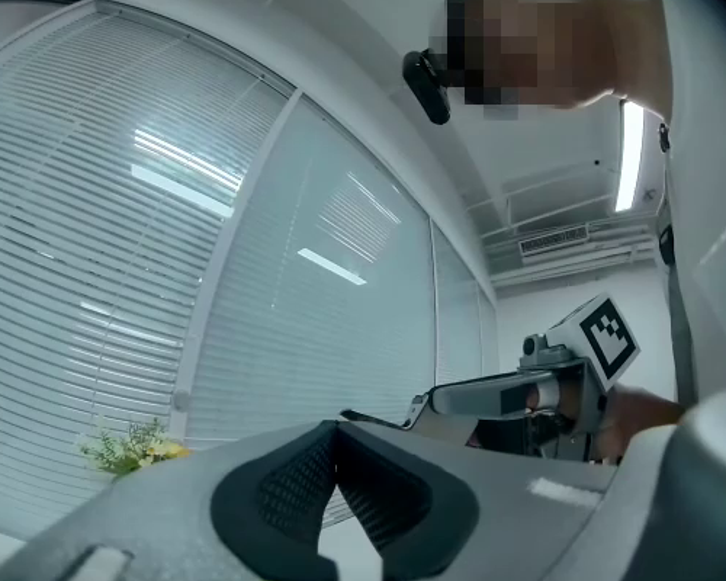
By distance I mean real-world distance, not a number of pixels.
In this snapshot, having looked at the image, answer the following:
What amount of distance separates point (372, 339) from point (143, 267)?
0.690 meters

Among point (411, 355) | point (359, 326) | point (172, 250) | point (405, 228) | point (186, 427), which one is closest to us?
point (186, 427)

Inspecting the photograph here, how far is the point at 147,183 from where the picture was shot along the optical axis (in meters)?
0.331

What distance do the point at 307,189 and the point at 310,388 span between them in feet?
2.081

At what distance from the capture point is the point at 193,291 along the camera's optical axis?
1.221ft

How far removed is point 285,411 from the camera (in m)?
0.461

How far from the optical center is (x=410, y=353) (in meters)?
0.934

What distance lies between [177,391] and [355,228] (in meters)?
0.764

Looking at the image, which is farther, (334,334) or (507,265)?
(507,265)

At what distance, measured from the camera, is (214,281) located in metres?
0.406

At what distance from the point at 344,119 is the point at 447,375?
1486mm

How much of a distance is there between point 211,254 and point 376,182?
91.3 centimetres

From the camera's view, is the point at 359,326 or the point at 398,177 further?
the point at 398,177

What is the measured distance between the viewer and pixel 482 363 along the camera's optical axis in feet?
6.178

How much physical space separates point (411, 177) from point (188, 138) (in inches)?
52.40

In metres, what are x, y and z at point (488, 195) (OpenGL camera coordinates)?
(1.506, 1.148, -2.436)

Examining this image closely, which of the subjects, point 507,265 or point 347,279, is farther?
point 507,265

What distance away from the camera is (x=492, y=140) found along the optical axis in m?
1.860

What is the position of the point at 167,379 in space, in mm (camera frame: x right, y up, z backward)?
(-360, -159, -288)

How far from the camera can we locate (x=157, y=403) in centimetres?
26.1

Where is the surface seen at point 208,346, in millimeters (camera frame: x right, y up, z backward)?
(-317, -110, -372)

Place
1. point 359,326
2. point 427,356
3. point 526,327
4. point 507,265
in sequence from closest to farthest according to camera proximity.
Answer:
point 359,326, point 427,356, point 526,327, point 507,265

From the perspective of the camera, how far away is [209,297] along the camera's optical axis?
0.390 metres
